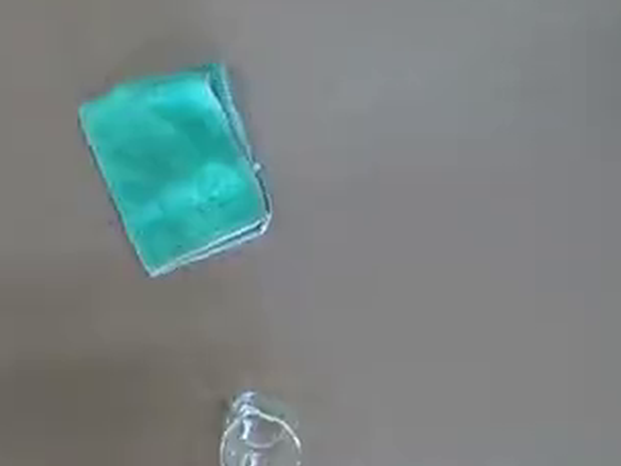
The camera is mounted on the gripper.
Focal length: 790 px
**Question:** From the camera, how far is pixel (532, 84)?
**Answer:** About 0.646 m

**Question:** What's the z-distance of pixel (515, 92) from the camera?
**Answer:** About 0.646 m

**Question:** How far away does pixel (397, 442) sit from the point where this was shot?
**Answer:** About 0.666 m

